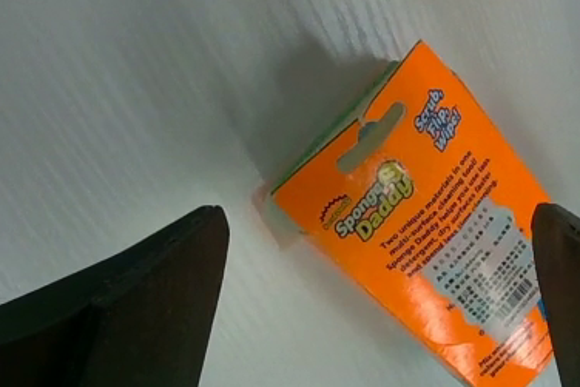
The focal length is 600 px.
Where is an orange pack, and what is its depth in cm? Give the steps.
Pixel: (415, 193)
Opposite edges: (382, 305), (521, 162)
Span in the image = √((521 - 382)² + (305 - 162)²) = 199 px
Actual span ≈ 6.6 cm
Distance from the camera = focal length × actual span / span in the image = 600 × 6.6 / 199 = 19.9 cm
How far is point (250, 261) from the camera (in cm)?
22.4
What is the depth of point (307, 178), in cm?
17.4
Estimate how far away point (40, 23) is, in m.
0.181
